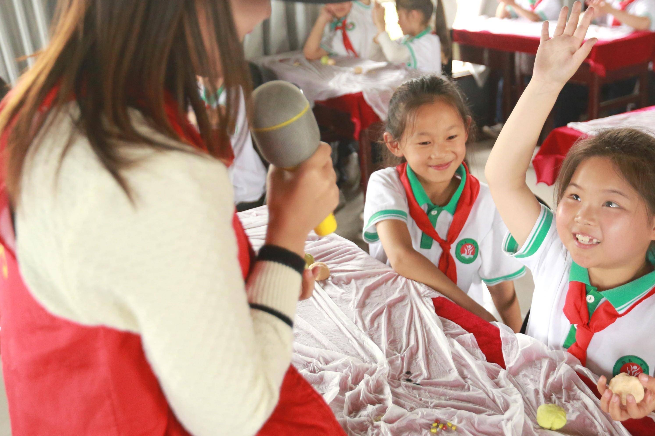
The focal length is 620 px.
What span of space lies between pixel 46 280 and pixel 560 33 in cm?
89

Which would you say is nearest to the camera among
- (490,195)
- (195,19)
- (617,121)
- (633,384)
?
(195,19)

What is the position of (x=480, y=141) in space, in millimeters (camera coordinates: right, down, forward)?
(1228, -616, 4928)

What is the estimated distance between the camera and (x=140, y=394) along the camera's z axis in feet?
1.79

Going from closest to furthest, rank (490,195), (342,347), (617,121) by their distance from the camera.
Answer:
(342,347) < (490,195) < (617,121)

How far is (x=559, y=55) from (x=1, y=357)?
3.04 ft

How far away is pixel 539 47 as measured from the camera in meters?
1.06

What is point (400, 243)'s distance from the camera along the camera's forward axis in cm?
163

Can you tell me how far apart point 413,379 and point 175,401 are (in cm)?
62

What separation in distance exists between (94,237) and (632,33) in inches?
165

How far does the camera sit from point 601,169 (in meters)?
1.12

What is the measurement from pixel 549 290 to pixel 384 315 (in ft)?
1.14

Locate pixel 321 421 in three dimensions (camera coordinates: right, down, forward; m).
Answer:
(-0.01, 0.22, 0.66)

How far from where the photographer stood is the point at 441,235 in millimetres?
1740

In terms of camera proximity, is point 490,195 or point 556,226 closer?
point 556,226

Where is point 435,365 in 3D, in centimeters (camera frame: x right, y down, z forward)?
(19, 27, 110)

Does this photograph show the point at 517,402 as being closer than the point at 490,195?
Yes

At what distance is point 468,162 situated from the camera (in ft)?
6.35

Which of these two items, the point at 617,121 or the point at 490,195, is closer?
the point at 490,195

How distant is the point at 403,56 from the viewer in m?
4.06

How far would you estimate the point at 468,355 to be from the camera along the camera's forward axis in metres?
1.09

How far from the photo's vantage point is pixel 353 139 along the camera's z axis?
141 inches

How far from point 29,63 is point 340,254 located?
9.68 feet
